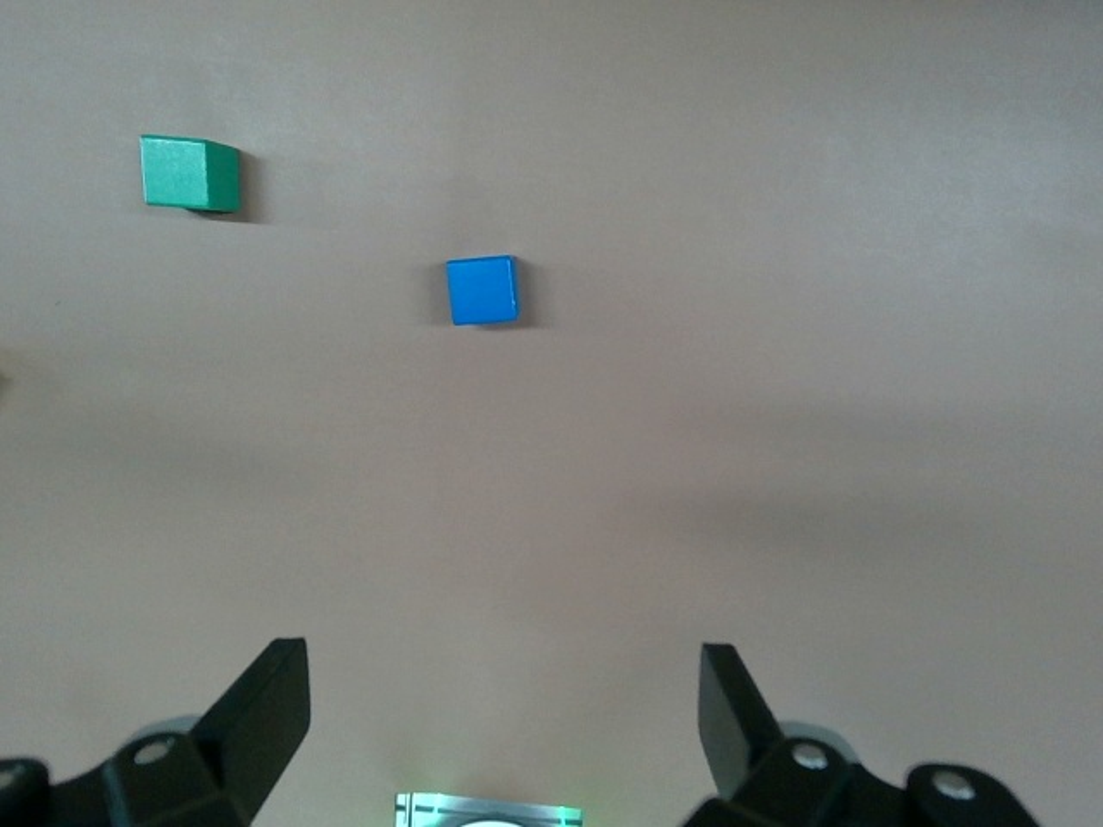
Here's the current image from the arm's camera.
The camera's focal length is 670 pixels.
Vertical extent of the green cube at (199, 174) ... 52 millimetres
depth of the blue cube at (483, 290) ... 505 millimetres
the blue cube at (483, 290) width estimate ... 51 millimetres
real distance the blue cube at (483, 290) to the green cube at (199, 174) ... 224 millimetres
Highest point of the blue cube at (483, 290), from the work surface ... 53 millimetres
